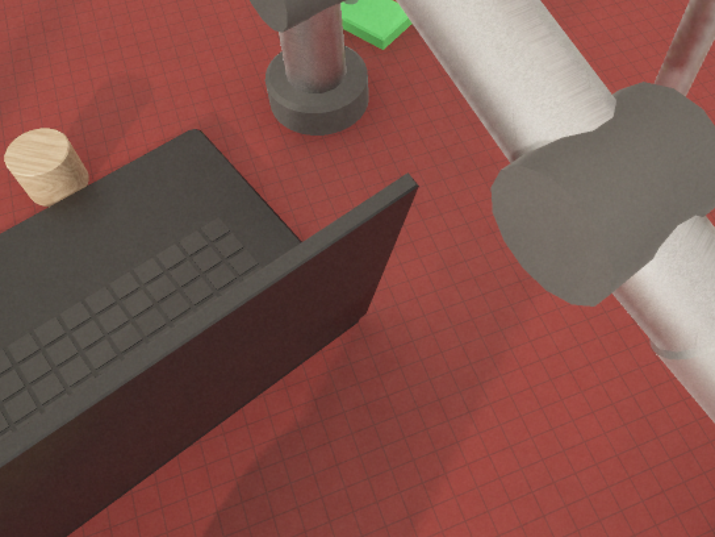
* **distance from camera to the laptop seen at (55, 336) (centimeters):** 49.6
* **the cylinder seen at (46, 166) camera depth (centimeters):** 53.8
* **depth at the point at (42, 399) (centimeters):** 47.3
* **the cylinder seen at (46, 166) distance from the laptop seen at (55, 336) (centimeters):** 13.3
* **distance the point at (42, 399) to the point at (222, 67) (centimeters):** 32.9
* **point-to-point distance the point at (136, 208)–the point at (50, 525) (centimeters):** 24.7
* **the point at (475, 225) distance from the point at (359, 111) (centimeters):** 14.5
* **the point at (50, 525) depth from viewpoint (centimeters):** 38.5
